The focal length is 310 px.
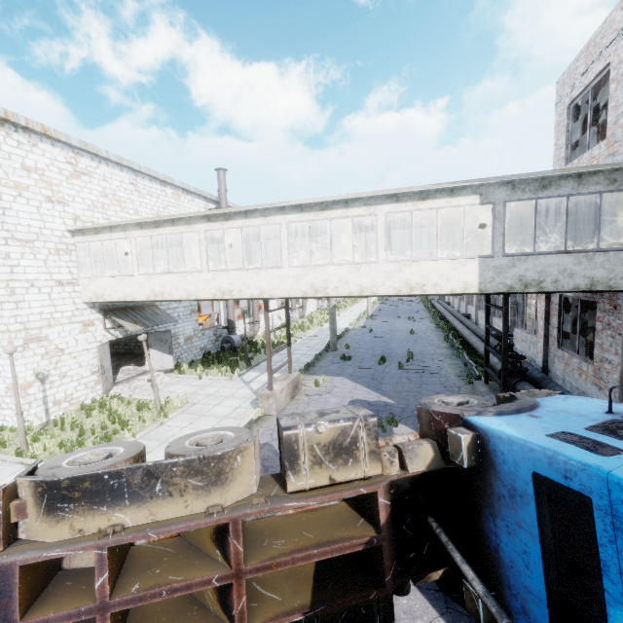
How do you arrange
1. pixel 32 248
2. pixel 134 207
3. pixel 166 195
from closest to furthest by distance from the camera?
pixel 32 248 < pixel 134 207 < pixel 166 195

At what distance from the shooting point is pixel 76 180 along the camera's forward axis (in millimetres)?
13305

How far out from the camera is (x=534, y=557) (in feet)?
11.6

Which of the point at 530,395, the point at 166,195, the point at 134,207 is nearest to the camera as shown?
the point at 530,395

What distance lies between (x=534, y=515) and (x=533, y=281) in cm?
698

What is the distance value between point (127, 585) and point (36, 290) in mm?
12294

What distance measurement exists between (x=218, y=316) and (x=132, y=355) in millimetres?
6468

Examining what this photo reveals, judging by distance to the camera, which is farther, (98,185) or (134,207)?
(134,207)

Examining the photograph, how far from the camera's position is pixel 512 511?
3809mm

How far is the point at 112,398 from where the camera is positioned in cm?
1393

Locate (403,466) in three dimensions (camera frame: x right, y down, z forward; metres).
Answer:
(1.39, 2.34, 4.70)

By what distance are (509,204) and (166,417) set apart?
1494 cm

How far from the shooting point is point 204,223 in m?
11.3

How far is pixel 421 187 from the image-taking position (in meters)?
9.74

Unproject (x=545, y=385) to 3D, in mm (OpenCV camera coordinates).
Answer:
(7944, 2527, 10570)

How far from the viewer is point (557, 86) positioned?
12.3 m

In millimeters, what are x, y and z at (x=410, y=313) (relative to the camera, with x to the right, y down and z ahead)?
(12797, 315, 40344)

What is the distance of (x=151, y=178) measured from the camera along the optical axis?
17234mm

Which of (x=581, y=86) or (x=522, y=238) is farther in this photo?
(x=522, y=238)

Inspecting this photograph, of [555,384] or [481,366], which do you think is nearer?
[555,384]

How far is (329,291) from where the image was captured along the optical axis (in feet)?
33.7

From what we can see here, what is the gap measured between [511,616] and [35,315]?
15.6 metres

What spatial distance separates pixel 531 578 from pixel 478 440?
151 centimetres
